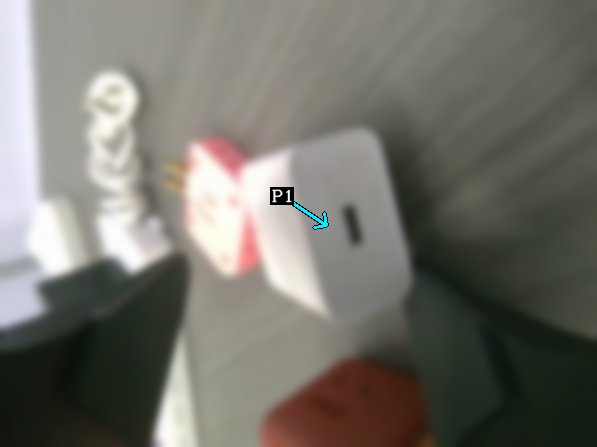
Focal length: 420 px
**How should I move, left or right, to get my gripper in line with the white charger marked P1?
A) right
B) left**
A

